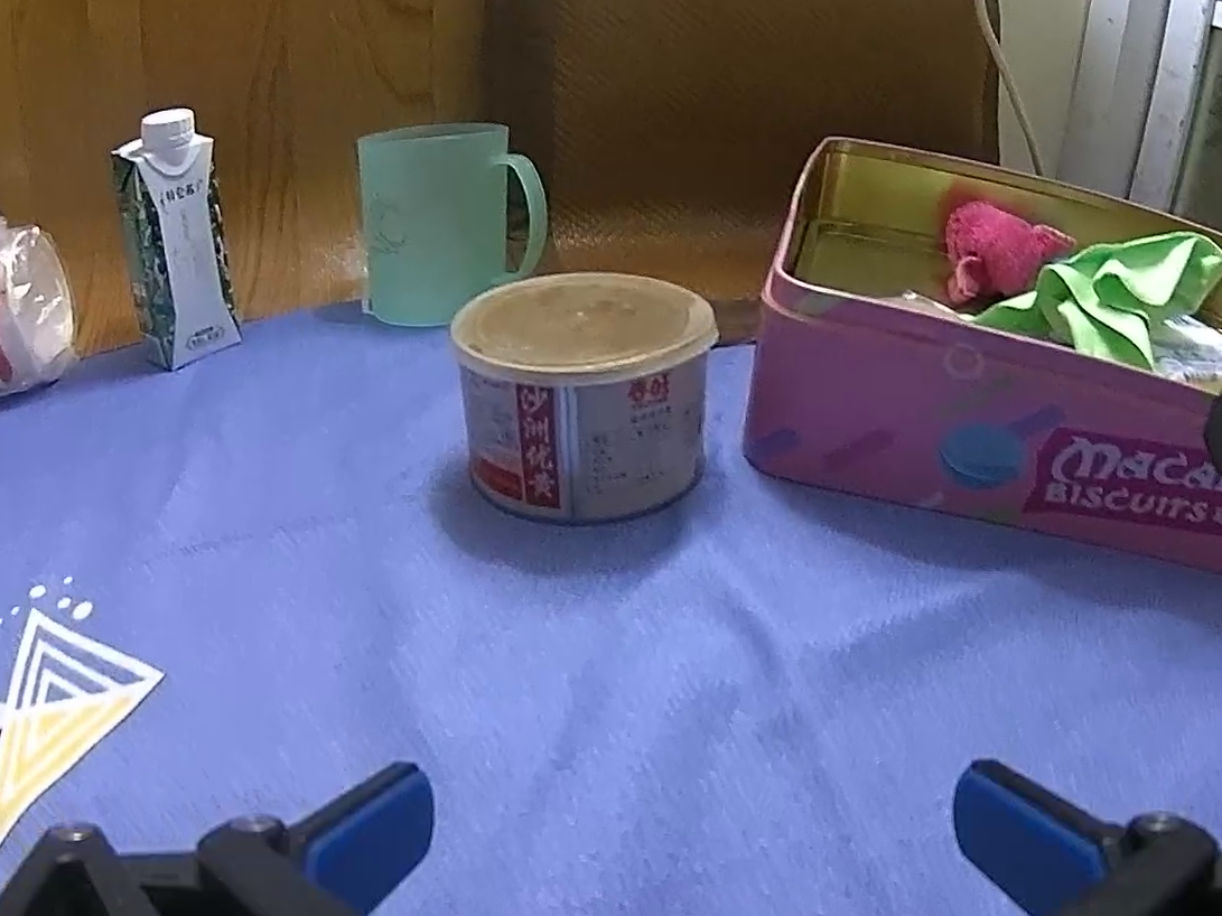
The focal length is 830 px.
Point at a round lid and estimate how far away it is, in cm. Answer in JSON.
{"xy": [581, 324], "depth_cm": 24.5}
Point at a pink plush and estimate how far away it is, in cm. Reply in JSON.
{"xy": [998, 253], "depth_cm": 41.2}
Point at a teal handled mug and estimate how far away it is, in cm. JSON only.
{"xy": [432, 183], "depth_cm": 35.1}
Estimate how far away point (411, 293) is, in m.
0.378
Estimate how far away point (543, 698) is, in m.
0.195
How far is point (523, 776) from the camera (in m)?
0.177
